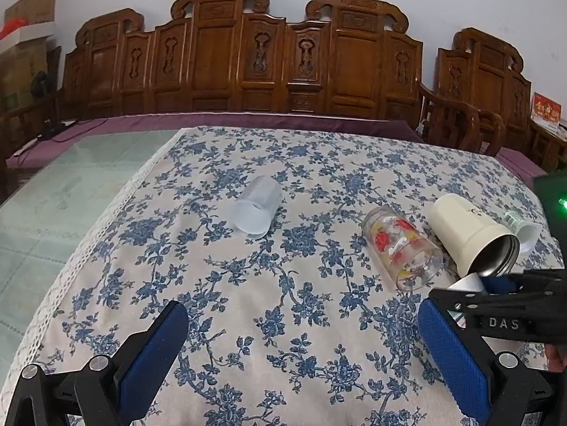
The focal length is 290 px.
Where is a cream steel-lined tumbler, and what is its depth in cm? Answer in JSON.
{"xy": [471, 234], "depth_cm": 30.7}
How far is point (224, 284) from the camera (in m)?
0.31
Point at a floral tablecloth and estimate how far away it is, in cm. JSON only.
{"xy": [258, 276], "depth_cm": 32.5}
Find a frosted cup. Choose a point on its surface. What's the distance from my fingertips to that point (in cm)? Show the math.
Where the fingertips would meet: pixel (303, 295), depth: about 13.1 cm
Frosted cup: pixel (257, 206), depth: about 36.3 cm
Ahead = object depth - fingertip depth = 36.3 - 13.1 = 23.2 cm
Right of the fingertips: about -6.0 cm
Down from the fingertips: about -5.3 cm
Straight-line distance = sqrt(ahead^2 + right^2 + down^2) = sqrt(23.2^2 + (-6.0)^2 + (-5.3)^2) = 24.5 cm
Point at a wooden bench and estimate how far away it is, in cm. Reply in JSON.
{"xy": [258, 58], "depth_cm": 122.5}
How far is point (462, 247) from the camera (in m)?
0.31
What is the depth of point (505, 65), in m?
1.19
